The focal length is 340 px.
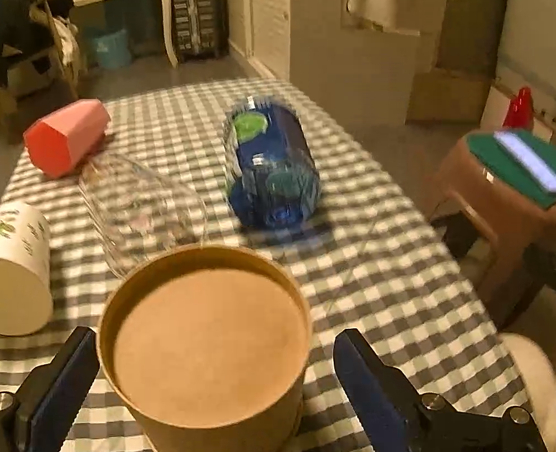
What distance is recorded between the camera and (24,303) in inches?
6.45

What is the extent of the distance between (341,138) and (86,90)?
2061 mm

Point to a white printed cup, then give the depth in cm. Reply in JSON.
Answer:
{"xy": [5, 274], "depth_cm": 14.9}

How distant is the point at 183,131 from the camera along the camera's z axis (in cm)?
37.2

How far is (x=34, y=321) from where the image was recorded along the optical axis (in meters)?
0.173

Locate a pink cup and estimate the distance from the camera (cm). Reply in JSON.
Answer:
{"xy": [66, 136], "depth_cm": 27.5}

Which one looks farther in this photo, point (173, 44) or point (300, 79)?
point (173, 44)

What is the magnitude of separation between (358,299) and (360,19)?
126.5 cm

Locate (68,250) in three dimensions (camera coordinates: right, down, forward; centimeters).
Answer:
(-16.4, 1.8, 23.3)

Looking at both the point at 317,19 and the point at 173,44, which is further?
the point at 173,44

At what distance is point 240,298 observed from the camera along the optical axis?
122 millimetres

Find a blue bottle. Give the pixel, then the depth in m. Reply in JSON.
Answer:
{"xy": [271, 169], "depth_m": 0.226}

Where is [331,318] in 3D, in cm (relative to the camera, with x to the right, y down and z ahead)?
(3.5, 5.7, 20.7)

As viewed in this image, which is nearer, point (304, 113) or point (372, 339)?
point (372, 339)

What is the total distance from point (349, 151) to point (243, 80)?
9.54 inches

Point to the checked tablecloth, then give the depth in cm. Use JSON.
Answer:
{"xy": [368, 260], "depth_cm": 23.9}

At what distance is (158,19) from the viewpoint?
204.5 centimetres

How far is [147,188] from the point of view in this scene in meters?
0.291

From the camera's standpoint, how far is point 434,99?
4.945 feet

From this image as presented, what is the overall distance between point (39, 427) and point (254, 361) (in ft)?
0.220

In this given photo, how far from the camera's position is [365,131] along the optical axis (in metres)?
1.456

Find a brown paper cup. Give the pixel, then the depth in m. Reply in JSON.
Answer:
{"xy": [210, 360], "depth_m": 0.102}

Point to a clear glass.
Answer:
[141,208]
